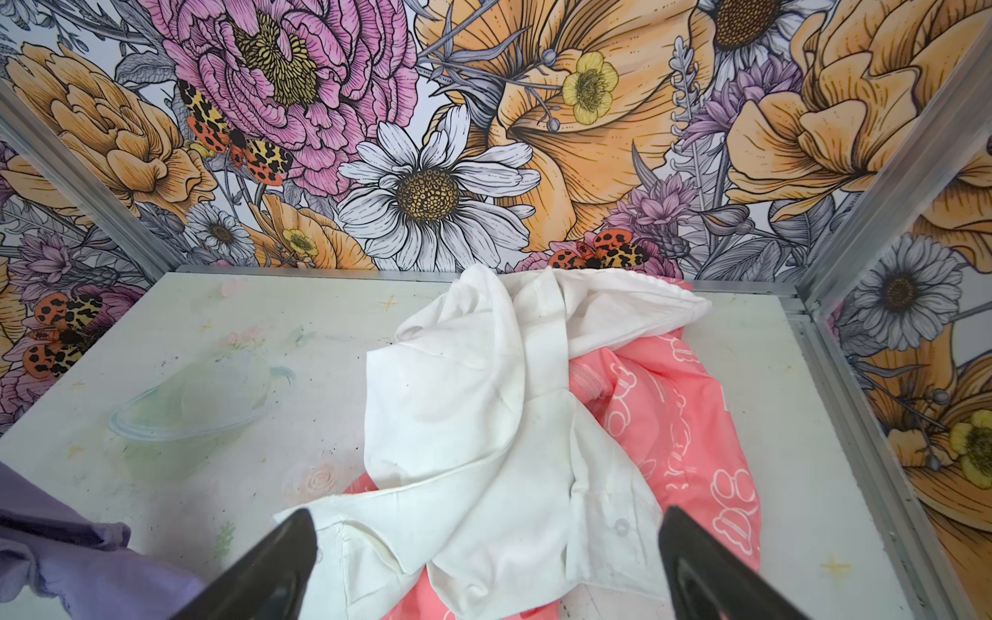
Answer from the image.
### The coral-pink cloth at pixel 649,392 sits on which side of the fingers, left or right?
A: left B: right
B

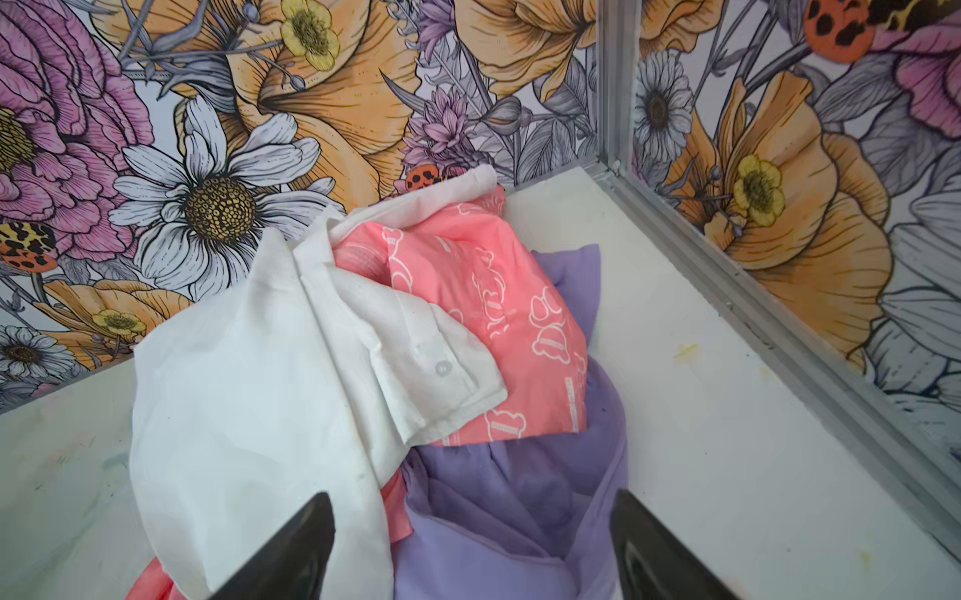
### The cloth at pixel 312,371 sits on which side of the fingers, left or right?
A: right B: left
B

